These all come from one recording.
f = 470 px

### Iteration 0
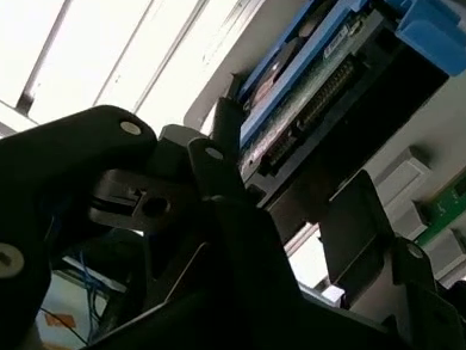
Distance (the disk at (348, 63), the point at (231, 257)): 2.4 inches.
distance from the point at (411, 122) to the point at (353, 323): 8.2 inches.
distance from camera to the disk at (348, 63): 4.5 inches.

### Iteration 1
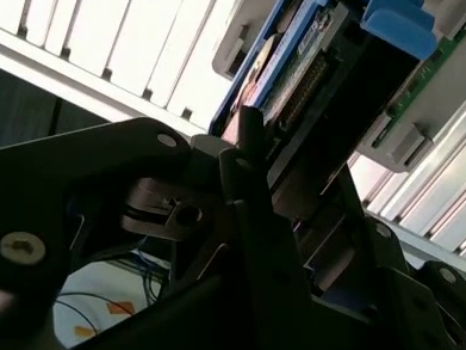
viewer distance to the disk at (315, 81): 5.2 inches.
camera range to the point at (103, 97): 17.7 inches.
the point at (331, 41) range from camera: 5.2 inches.

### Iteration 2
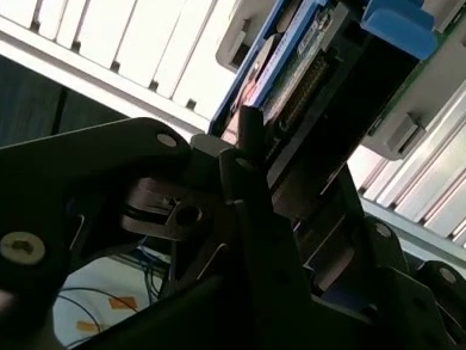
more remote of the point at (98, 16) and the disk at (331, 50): The point at (98, 16).
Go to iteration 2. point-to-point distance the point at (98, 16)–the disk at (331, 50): 14.0 inches.

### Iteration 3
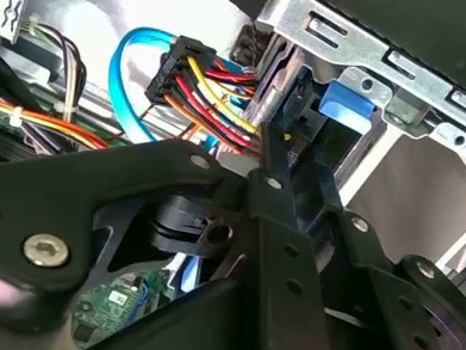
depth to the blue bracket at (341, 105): 5.6 inches.
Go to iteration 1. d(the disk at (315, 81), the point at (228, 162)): 1.5 inches.
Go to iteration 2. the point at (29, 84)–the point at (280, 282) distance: 55.8 inches.
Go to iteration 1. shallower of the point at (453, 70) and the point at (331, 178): The point at (331, 178).
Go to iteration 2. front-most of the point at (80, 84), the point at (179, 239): The point at (179, 239).
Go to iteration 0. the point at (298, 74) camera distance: 5.9 inches.
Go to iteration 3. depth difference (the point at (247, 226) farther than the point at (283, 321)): 1.2 inches.
